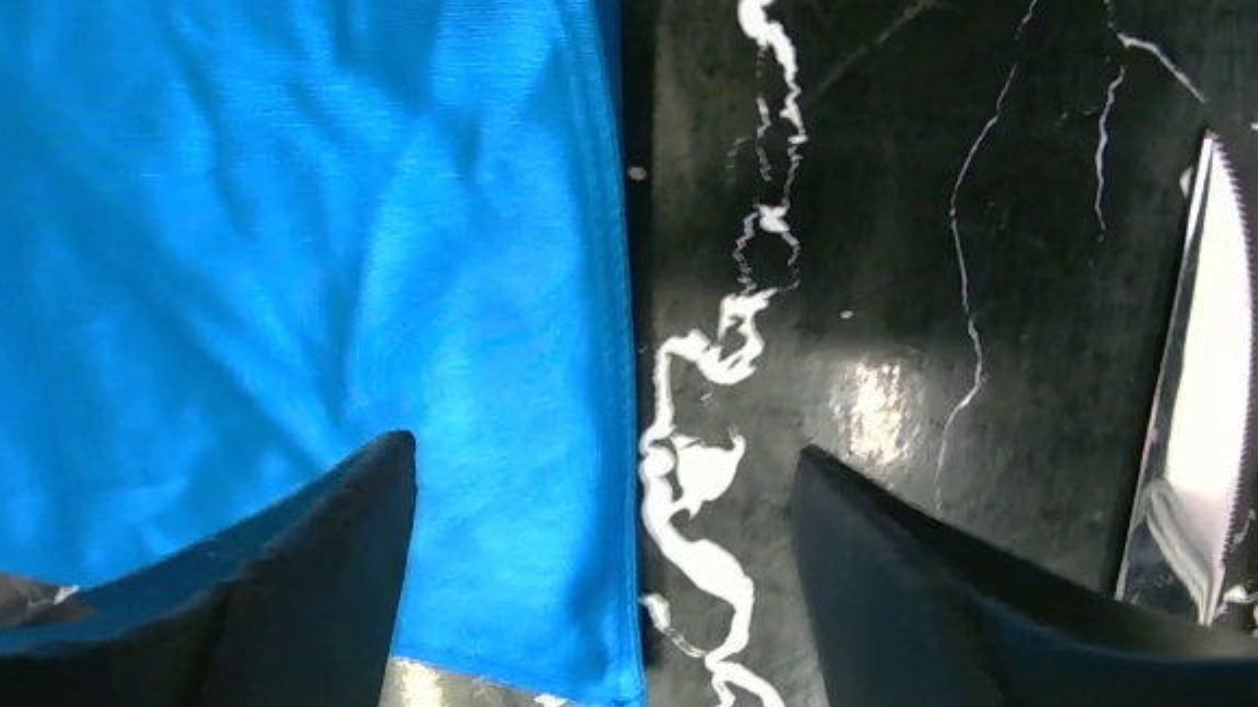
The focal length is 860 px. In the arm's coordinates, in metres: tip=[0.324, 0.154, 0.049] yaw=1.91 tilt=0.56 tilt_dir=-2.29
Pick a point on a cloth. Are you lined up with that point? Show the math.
Cloth: at (262, 175)
Spot straight below the gripper: (653, 371)
Gap right in the image ≈ -0.092 m
Gap up in the image ≈ 0.039 m
Image right, in the arm's axes = (cos(yaw), sin(yaw)) = (cos(1.91), sin(1.91)) = (-0.333, 0.943)
Image up, in the arm's axes = (-sin(yaw), cos(yaw)) = (-0.943, -0.333)
Move = gap right × image right + gap up × image up = -0.092 × (-0.333, 0.943) + 0.039 × (-0.943, -0.333) = (-0.006, -0.100) m
New position = tip + move = (0.324, 0.154) + (-0.006, -0.100) = (0.318, 0.054) m
Length of the move = √((-0.006)² + (-0.100)²) = 0.100 m
Lined up (within 0.02 m)? 0.100 ≥ 0.02, so no
